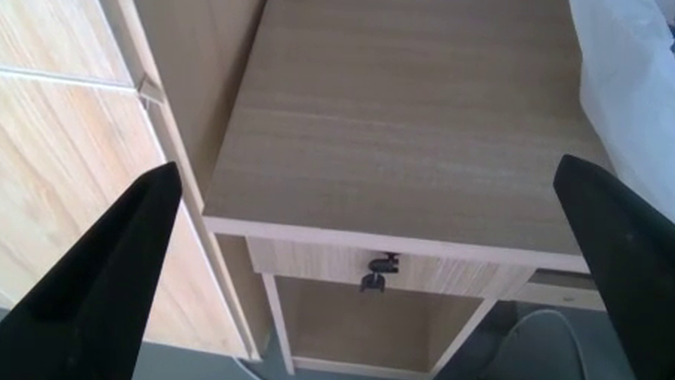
The distance from the camera to the surface at x=487, y=133 is 50 cm.
Measured point to point, the surface at x=404, y=318 and the surface at x=201, y=38 are 73 cm apart.
Taking depth into account, the surface at x=487, y=133 and the surface at x=495, y=21 are 19 cm apart.
